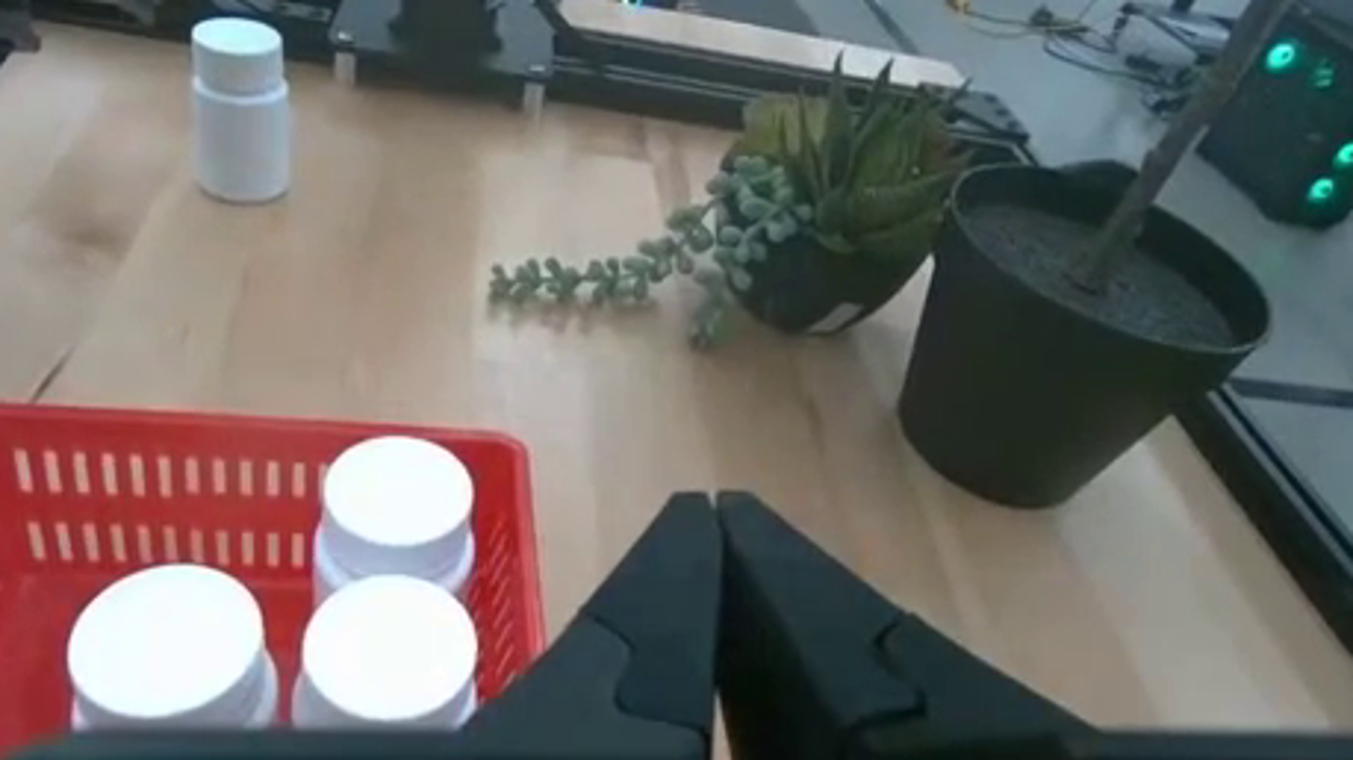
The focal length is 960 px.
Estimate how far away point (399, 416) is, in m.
0.35
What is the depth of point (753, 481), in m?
0.37
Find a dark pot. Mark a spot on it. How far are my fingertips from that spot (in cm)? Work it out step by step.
Where the fingertips would meet: pixel (709, 566), depth ≈ 10.9 cm
Dark pot: pixel (1042, 390), depth ≈ 33.9 cm
Ahead = object depth - fingertip depth = 33.9 - 10.9 = 23.0 cm
Right of the fingertips ≈ 14.1 cm
Down from the fingertips ≈ -2.3 cm
Distance = √(ahead² + right² + down²) = √(23.0² + 14.1² + (-2.3)²) = 27.1 cm
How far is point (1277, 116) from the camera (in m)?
3.11
